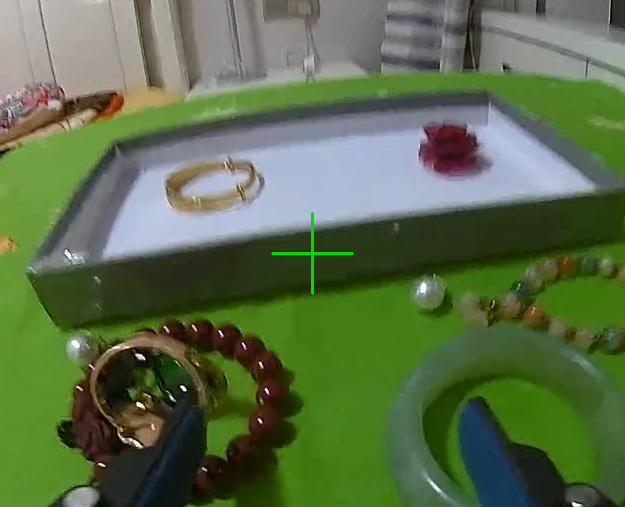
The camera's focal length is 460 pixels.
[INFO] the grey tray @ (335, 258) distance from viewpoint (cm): 19.0
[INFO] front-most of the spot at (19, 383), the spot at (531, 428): spot at (531, 428)
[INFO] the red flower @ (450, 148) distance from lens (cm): 27.1
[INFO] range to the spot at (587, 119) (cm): 37.5
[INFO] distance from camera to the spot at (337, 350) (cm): 16.9
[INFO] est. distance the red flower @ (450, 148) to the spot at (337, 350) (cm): 16.2
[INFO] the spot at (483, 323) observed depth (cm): 16.7
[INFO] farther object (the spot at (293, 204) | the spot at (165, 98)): spot at (165, 98)
